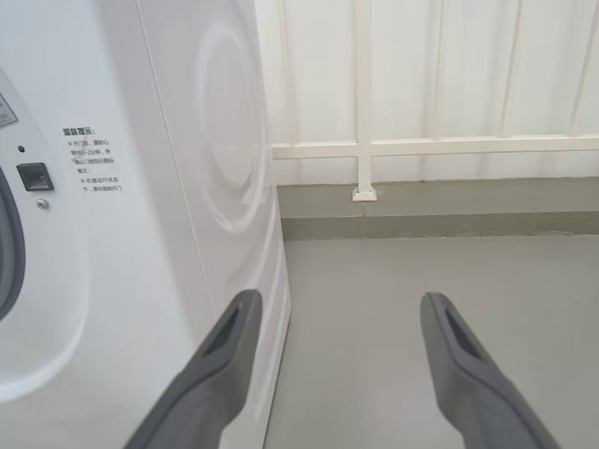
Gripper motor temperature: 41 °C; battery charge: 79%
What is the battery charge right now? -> 79%
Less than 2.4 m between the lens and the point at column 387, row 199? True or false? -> true
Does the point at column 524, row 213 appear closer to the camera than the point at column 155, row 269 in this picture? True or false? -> false
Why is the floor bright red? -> It isn't; the floor is grey.
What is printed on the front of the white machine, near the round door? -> Lines of dark Chinese text
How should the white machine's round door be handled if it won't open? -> Don't force it; make sure the machine has stopped and wait for the door to unlock.
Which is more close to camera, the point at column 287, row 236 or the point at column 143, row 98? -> the point at column 143, row 98
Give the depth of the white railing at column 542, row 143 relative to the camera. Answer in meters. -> 1.003 m
